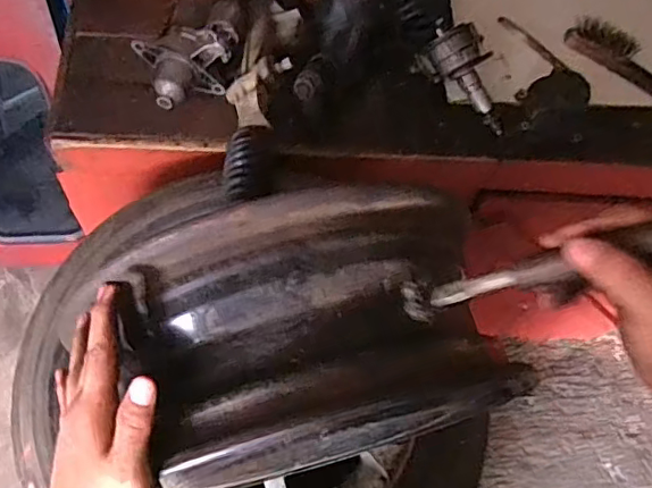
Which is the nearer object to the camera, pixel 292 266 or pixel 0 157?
pixel 292 266

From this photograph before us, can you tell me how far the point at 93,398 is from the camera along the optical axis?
0.39 m

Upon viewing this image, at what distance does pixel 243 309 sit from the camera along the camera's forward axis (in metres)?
0.43

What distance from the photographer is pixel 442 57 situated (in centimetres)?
89.2

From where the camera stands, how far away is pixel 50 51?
1062mm

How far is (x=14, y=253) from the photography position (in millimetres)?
1426

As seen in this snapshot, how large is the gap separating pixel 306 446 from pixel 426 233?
283 mm

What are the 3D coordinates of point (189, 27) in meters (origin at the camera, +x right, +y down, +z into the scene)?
(-0.194, -0.305, 0.887)

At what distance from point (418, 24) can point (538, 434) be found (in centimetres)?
92.1

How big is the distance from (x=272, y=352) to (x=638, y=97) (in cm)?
77.4

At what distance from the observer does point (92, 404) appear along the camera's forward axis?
1.260 feet

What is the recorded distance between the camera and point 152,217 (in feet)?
2.68

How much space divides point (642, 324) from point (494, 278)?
81 millimetres

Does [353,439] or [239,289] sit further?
[353,439]

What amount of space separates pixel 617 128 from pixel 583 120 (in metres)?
0.07

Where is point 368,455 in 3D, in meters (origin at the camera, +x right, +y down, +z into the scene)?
(0.047, 0.243, 0.734)

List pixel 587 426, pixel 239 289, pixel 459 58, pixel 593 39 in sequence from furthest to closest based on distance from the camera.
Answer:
pixel 587 426, pixel 593 39, pixel 459 58, pixel 239 289

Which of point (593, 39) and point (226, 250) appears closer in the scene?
point (226, 250)

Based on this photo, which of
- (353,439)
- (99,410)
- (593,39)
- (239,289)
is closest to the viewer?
(99,410)

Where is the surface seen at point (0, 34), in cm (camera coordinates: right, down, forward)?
(-55.8, -35.9, 105.2)

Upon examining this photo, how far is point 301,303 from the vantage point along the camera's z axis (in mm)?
429

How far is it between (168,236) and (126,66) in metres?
0.62

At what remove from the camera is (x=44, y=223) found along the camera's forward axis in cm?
141.6
